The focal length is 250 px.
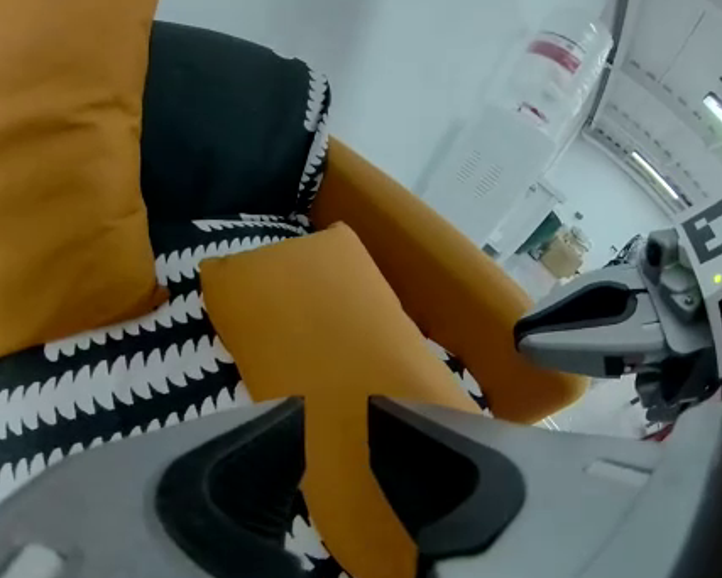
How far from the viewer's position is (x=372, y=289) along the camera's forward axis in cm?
22.8

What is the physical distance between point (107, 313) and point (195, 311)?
9.0cm

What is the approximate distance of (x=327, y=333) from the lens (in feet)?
0.631

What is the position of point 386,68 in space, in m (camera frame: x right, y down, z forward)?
(0.070, -0.512, 0.476)

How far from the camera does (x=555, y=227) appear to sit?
255.9 cm

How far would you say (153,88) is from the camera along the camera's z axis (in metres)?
0.192

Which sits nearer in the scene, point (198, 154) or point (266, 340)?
point (266, 340)

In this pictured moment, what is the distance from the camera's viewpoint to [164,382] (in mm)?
185

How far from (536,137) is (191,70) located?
90.1 centimetres

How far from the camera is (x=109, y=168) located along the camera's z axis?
136 millimetres

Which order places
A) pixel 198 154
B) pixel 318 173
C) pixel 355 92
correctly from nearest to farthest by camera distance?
pixel 198 154 → pixel 318 173 → pixel 355 92

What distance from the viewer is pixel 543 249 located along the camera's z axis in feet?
10.865

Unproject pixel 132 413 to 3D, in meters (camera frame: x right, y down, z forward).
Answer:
(-0.187, 0.108, 0.153)

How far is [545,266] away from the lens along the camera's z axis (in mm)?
3360

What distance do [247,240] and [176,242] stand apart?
3.85 inches

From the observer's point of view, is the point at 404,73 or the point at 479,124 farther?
the point at 479,124

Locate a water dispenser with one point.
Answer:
(558, 102)

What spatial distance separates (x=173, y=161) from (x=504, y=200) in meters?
0.903
